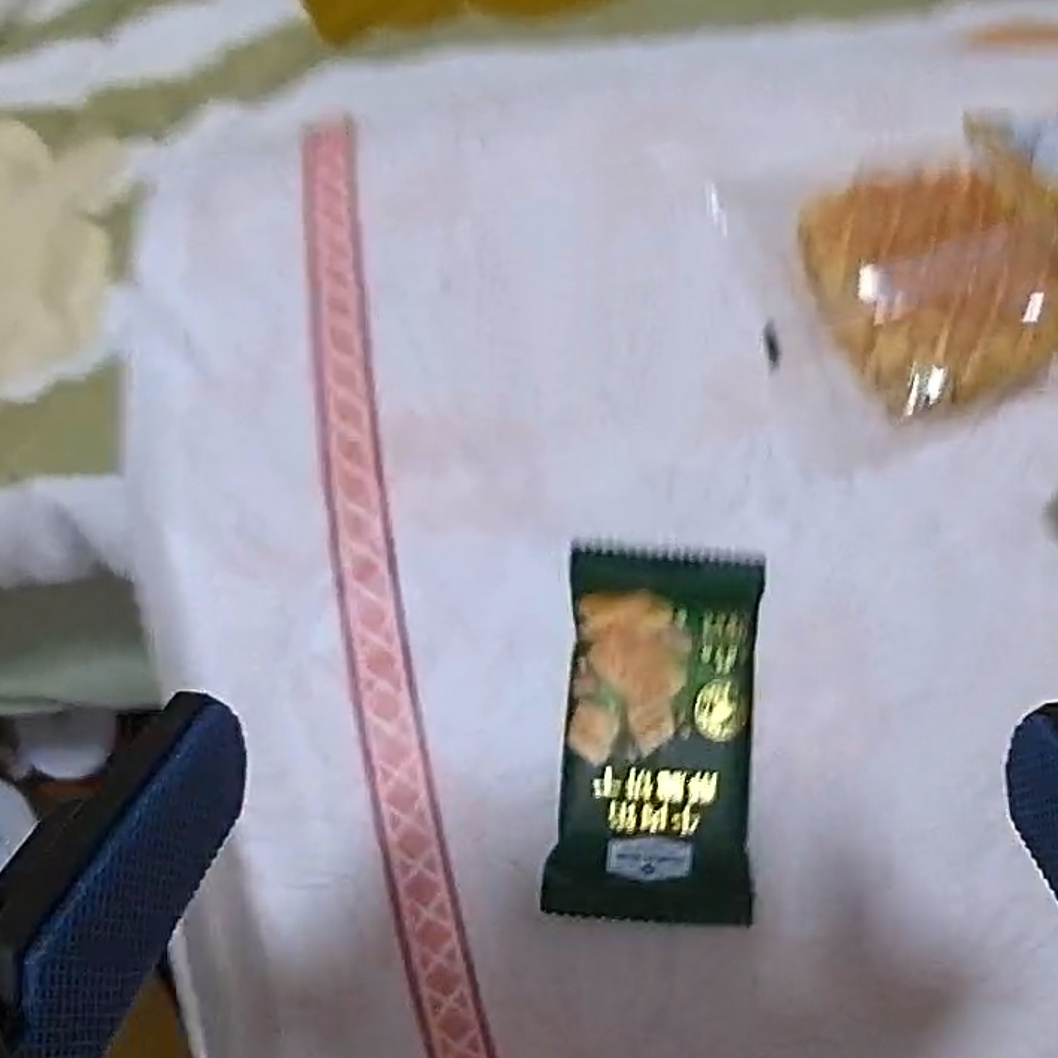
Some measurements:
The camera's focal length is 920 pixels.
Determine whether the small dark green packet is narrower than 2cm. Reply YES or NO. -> NO
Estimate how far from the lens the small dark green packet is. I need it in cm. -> 22.5
